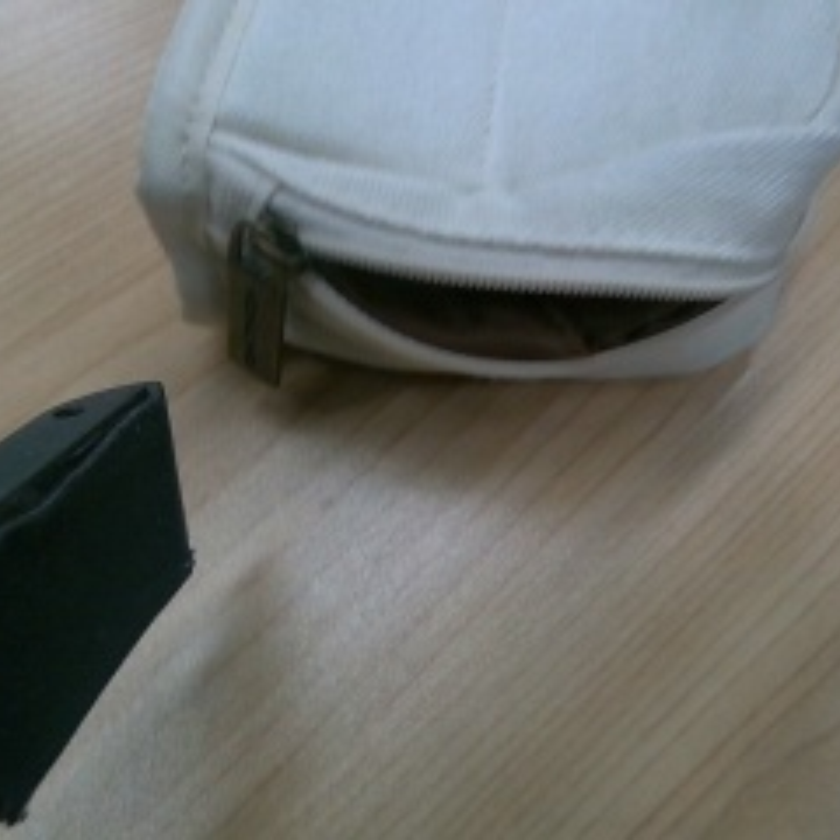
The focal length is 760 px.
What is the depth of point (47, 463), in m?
0.067
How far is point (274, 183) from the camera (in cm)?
9.8
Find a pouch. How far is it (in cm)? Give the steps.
Position in the image: (519, 159)
Edge pixels: (138, 192), (817, 192)
Size in the image = 817 - 138 = 679 px
True size ~ 9.1 cm
Depth = focal length * true size / size in the image = 760 * 9.1 / 679 = 10.2 cm
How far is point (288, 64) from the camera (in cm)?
10.4
